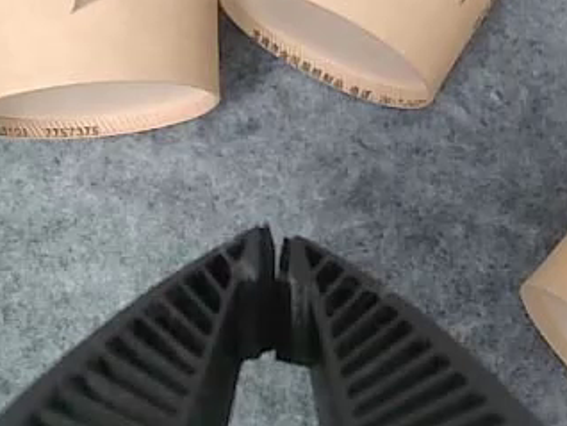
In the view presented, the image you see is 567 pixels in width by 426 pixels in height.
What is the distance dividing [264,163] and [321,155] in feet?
0.045

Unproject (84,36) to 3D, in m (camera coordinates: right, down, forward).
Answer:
(-0.035, -0.031, 0.142)

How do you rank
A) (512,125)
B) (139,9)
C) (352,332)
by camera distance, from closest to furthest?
(352,332) → (139,9) → (512,125)

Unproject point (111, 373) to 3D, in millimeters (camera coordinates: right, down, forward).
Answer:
(-20, 19, 99)

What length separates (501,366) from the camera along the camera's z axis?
0.602 ft

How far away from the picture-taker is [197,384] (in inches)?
3.86

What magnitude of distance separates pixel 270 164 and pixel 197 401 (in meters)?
0.100

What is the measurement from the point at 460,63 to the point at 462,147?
22mm

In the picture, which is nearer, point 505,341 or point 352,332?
point 352,332

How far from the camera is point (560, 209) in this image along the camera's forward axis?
19.2cm

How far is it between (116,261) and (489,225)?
0.282 ft

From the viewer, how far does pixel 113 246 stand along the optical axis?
0.186 metres

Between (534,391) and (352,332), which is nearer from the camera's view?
(352,332)

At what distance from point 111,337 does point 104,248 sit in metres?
0.085

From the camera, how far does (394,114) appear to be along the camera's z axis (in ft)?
0.638

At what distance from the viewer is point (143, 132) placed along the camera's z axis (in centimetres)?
19.2

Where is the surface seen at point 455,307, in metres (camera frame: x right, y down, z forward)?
(0.039, 0.021, 0.186)

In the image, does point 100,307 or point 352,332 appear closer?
point 352,332

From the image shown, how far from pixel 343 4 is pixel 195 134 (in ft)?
0.196

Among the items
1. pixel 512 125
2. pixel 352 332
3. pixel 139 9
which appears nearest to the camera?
pixel 352 332

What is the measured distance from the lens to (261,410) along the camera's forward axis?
181mm

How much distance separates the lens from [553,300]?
158mm

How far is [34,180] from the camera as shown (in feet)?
0.618
